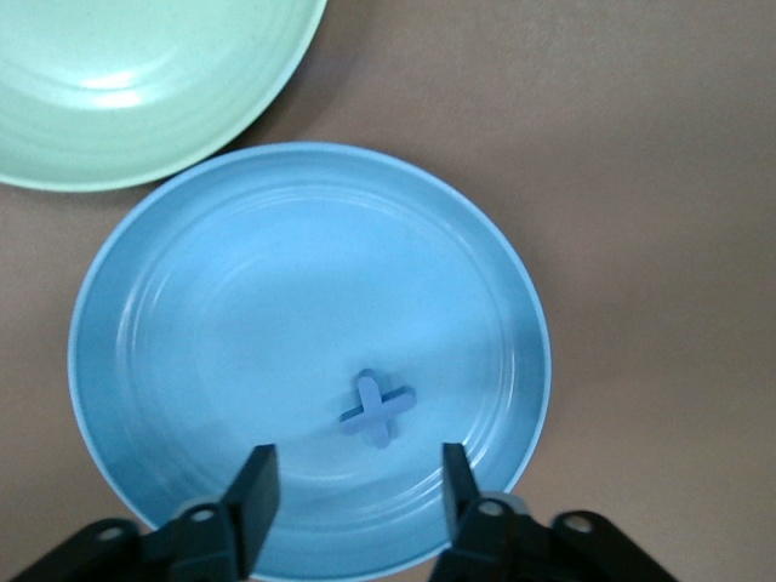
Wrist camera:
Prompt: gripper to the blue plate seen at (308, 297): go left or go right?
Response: Left.

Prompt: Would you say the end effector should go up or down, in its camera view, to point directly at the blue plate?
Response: Up.

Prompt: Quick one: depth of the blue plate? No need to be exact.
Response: Approx. 20 cm.

